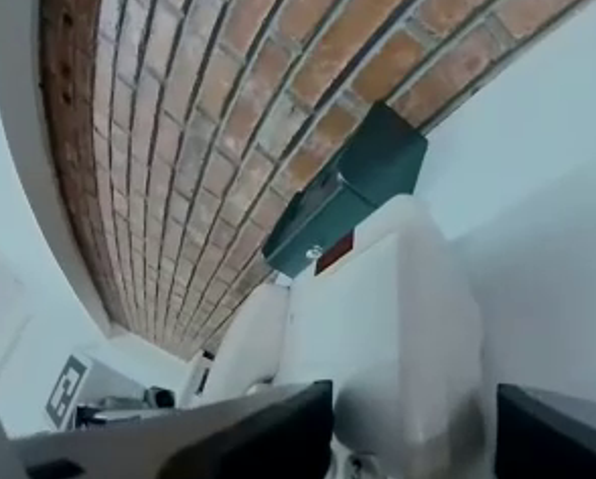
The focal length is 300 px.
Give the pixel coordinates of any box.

(355, 189)

